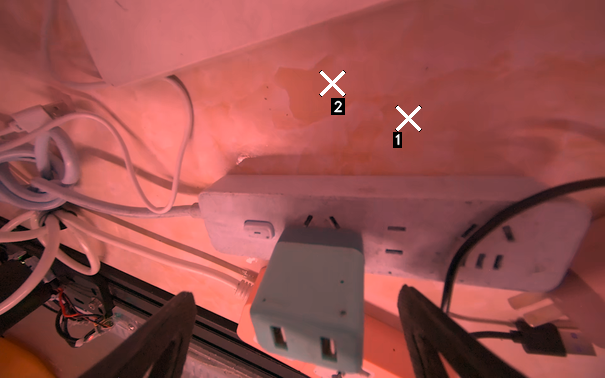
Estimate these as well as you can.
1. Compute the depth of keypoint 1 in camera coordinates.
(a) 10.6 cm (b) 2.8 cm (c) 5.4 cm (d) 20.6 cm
(a) 10.6 cm
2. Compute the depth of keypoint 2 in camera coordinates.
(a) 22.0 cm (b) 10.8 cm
(b) 10.8 cm
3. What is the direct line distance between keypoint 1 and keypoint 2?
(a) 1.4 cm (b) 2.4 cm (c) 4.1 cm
(c) 4.1 cm
